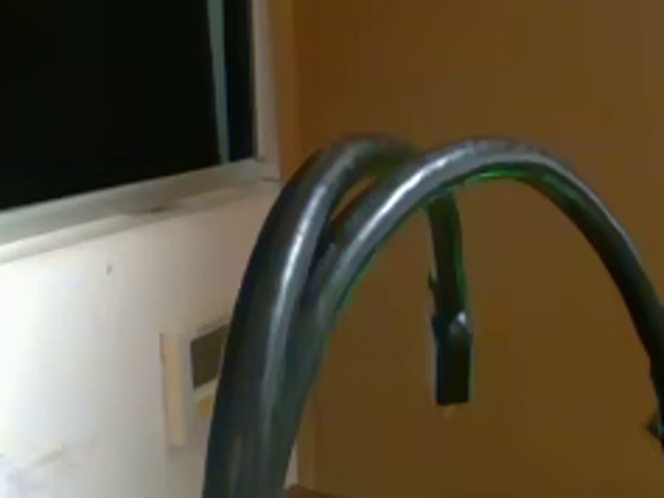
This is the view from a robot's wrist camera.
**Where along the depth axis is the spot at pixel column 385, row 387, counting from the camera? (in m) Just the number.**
1.04

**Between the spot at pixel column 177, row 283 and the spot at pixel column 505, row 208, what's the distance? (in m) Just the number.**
0.33

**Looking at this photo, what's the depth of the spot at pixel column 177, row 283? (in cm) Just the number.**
88

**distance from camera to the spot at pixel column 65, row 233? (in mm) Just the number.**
757

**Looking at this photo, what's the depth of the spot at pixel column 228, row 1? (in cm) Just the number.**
101

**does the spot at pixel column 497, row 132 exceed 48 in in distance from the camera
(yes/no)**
No

